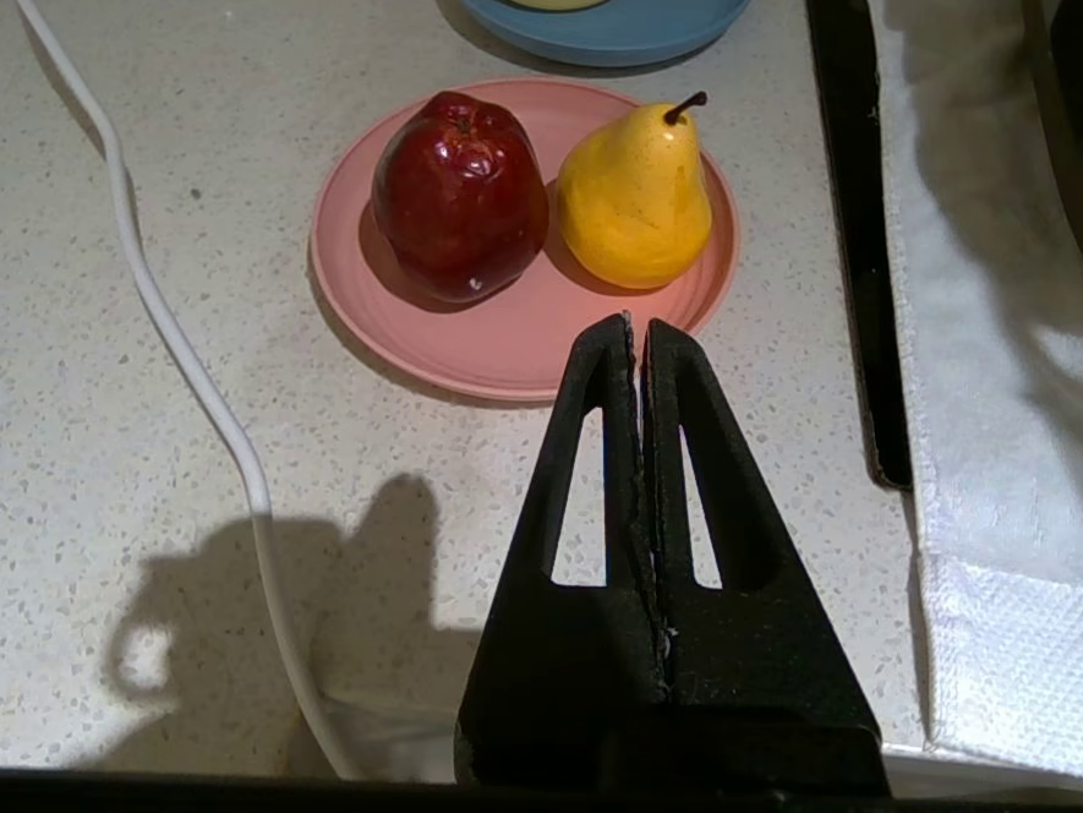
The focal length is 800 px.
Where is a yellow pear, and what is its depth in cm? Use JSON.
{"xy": [632, 178], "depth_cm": 32.9}
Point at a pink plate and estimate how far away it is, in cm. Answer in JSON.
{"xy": [485, 349], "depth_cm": 36.1}
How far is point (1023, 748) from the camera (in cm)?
28.0
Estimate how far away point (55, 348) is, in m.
0.36
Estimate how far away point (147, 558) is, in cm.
30.9
